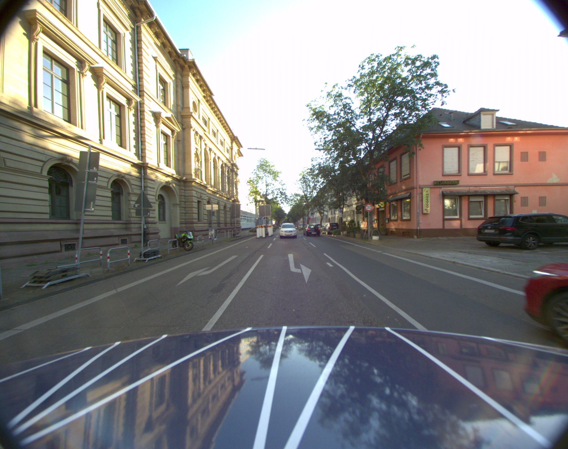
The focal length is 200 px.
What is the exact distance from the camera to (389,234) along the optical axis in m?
20.1

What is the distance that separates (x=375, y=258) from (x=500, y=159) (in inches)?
632

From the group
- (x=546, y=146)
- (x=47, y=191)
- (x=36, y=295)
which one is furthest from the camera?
(x=546, y=146)

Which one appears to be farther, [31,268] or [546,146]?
[546,146]

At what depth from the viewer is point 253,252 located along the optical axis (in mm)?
12030

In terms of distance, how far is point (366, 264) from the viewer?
7.93m

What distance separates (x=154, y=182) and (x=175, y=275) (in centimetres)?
1093

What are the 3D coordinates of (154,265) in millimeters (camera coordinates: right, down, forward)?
(-5535, 1635, 8445)

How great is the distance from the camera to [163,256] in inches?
414

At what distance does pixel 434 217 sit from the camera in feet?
52.5

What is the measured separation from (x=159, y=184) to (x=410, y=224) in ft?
67.0

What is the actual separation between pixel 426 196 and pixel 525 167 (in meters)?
8.28

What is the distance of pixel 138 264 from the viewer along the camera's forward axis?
8507mm

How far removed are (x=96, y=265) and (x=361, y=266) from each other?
34.9ft

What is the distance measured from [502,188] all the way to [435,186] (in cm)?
540

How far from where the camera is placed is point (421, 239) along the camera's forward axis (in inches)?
619

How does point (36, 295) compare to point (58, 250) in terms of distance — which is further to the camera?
point (58, 250)

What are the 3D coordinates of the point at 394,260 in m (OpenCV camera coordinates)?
(4.75, 1.48, 8.68)

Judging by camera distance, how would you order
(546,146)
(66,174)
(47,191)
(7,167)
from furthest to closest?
(546,146) → (66,174) → (47,191) → (7,167)

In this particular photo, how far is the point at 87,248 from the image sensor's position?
32.3 feet

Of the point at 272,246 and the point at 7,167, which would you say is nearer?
the point at 7,167

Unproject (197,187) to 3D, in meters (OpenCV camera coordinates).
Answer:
(-8.63, -3.89, 19.63)

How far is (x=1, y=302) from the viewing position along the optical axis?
14.6ft
